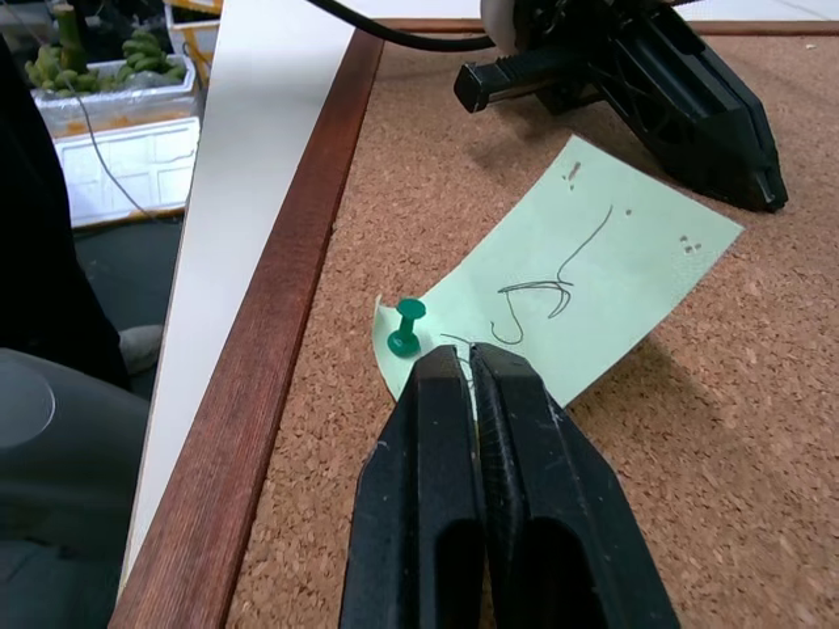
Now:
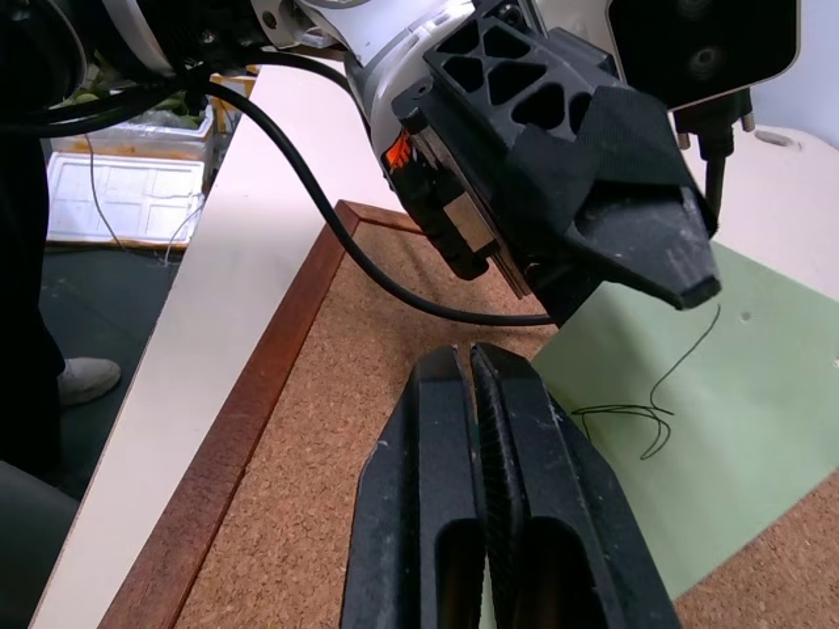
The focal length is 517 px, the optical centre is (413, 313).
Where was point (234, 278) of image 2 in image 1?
[265, 105]
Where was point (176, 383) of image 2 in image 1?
[234, 194]
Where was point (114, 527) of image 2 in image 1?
[209, 314]
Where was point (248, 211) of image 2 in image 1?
[261, 53]
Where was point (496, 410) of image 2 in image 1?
on the gripper
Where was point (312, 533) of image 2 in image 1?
[427, 270]
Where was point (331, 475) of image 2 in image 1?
[429, 223]
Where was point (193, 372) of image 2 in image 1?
[249, 183]
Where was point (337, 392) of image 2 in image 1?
[411, 161]
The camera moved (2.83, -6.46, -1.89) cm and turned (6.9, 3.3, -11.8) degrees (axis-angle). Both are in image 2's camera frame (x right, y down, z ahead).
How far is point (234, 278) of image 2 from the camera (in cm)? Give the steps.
In image 1: (265, 105)
Lens distortion: small
Without the rotation = (265, 105) rotated by (-6.9, -3.3, 11.8) degrees = (278, 144)
Parallax in y = 144 - 278 = -134 px
Pixels from centre = 144 - 313 = -169 px
Depth = (focal length × move down - pixels from centre × move ahead) / parallax = (517 × (-6.46) - (-169) × (-1.89)) / (-134) = (-3339.82 - 319.41) / (-134) = -3659.23 / (-134) = 27.3 cm
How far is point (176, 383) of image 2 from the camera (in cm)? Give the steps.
In image 1: (234, 194)
Lens distortion: small
Without the rotation = (234, 194) rotated by (-6.9, -3.3, 11.8) degrees = (227, 219)
Parallax in y = 219 - 383 = -164 px
Pixels from centre = 219 - 313 = -94 px
Depth = (focal length × move down - pixels from centre × move ahead) / parallax = (517 × (-6.46) - (-94) × (-1.89)) / (-164) = (-3339.82 - 177.66) / (-164) = -3517.48 / (-164) = 21.4 cm
